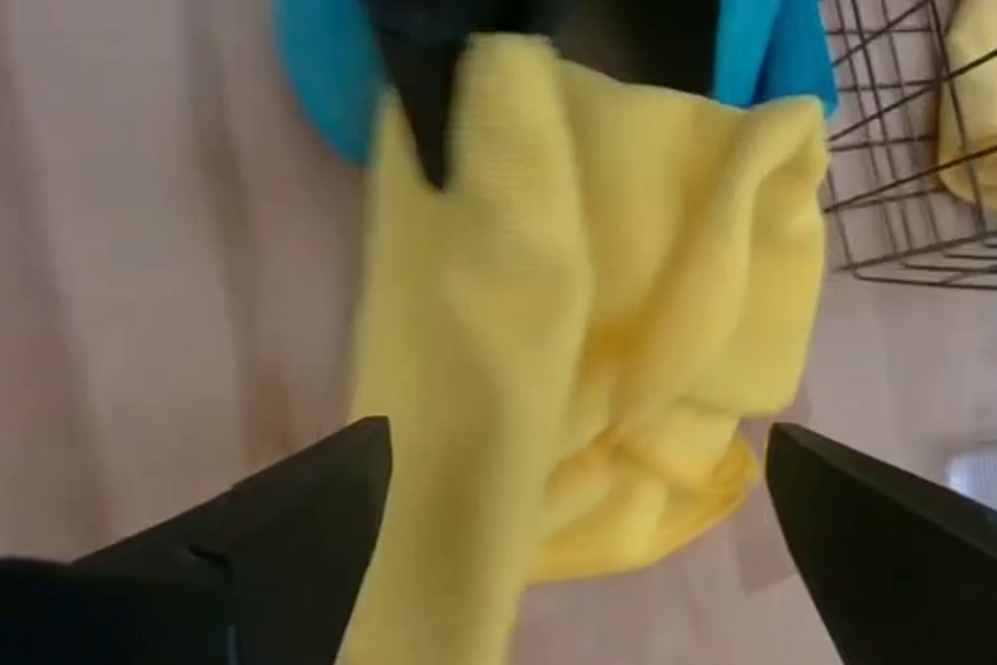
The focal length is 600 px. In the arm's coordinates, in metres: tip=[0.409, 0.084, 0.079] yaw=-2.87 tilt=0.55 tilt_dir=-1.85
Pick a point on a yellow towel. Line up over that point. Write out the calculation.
Yellow towel: pixel (580, 319)
Going straight down, the gripper lands at: (543, 434)
Error right in the image: about 0.006 m
Error up in the image: about 0.025 m
Image right, in the arm's axes = (cos(yaw), sin(yaw)) = (cos(-2.87), sin(-2.87)) = (-0.963, -0.268)
Image up, in the arm's axes = (-sin(yaw), cos(yaw)) = (0.268, -0.963)
Move = error right * image right + error up * image up = 0.006 * (-0.963, -0.268) + 0.025 * (0.268, -0.963) = (0.001, -0.026) m
New position = tip + move = (0.409, 0.084) + (0.001, -0.026) = (0.410, 0.058) m
Length of the move = sqrt(0.001^2 + (-0.026)^2) = 0.026 m
Lined up before the move (within 0.02 m)? 0.026 >= 0.02, so no
